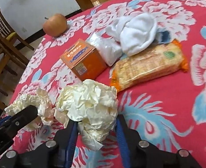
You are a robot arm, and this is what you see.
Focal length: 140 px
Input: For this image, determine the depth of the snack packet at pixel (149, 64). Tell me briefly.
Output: It's 15.1 centimeters away.
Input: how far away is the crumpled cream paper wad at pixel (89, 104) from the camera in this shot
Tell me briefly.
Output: Close to 9.7 centimeters.
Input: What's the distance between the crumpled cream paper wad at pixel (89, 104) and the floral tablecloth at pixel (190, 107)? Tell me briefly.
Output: Somewhere around 10.8 centimeters.
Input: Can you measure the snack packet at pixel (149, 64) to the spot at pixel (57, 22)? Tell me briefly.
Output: roughly 28.8 centimeters
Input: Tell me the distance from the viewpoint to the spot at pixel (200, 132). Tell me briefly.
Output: About 10.4 centimeters.
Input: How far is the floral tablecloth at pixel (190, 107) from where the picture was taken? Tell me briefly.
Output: It's about 12.3 centimeters away.
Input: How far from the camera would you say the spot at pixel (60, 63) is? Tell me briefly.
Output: Around 27.3 centimeters.
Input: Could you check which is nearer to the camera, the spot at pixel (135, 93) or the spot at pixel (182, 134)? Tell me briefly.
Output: the spot at pixel (182, 134)
